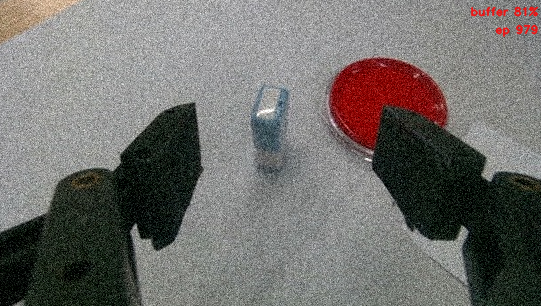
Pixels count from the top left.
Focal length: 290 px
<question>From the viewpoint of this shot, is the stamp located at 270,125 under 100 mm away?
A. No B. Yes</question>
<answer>A</answer>
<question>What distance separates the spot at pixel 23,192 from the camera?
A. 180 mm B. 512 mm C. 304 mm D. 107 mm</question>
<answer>A</answer>
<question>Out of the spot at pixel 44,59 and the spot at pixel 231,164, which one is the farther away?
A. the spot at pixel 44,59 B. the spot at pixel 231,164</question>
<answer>A</answer>
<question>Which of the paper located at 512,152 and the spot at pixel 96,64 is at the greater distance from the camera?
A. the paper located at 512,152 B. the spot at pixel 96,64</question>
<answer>B</answer>
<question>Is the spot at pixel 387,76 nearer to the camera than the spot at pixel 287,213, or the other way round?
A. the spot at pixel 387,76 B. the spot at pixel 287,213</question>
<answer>B</answer>
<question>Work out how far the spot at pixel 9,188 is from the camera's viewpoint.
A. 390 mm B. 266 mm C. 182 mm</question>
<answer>C</answer>
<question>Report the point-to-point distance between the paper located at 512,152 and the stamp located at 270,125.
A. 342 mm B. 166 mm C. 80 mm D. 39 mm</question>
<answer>B</answer>
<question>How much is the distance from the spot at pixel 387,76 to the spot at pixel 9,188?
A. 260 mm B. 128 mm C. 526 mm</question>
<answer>A</answer>
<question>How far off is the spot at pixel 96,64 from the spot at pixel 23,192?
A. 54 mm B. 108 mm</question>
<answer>B</answer>
